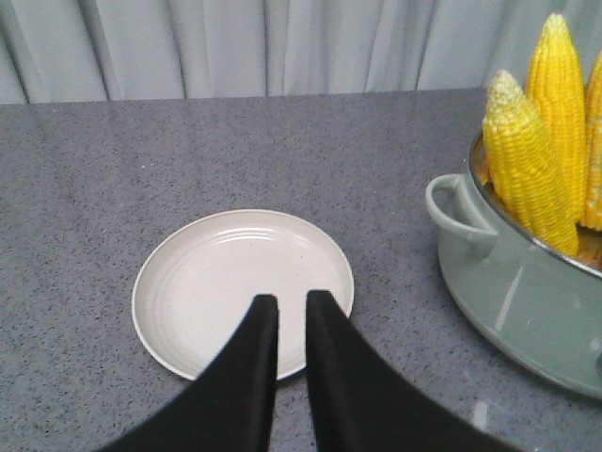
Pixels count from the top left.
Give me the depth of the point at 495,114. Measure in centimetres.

32.1 centimeters

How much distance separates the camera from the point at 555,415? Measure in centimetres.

35.5 centimeters

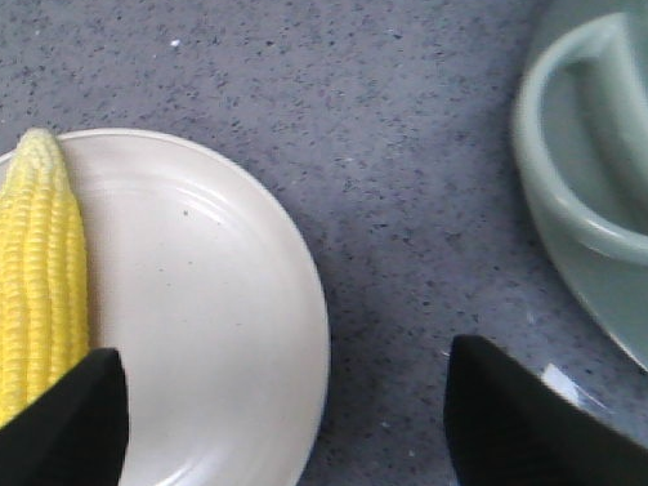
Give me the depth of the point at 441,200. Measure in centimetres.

29.5 centimeters

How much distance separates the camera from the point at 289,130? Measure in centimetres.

30.7 centimeters

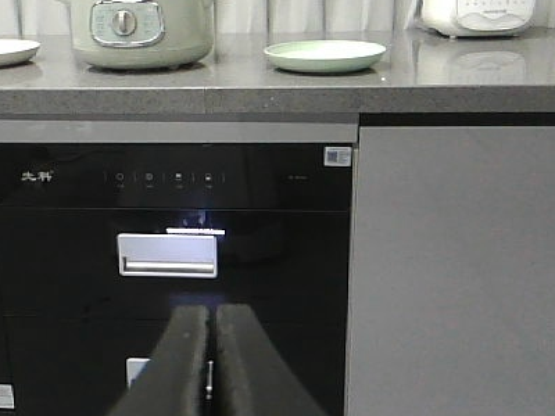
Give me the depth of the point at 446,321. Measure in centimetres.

114.7 centimeters

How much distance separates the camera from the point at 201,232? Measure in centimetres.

110.1 centimeters

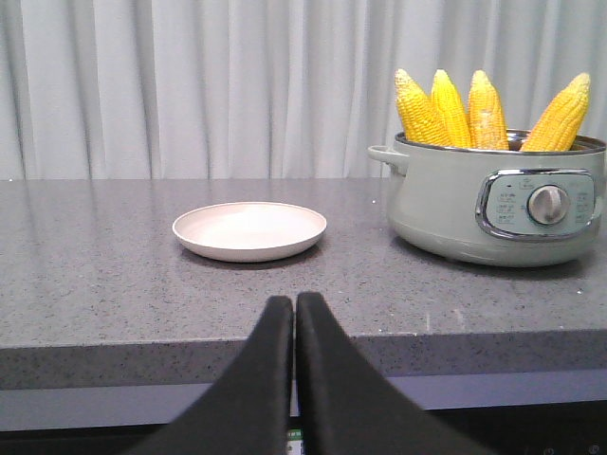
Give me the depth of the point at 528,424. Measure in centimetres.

44.1 centimeters

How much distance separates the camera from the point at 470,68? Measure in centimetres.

97.1 centimeters

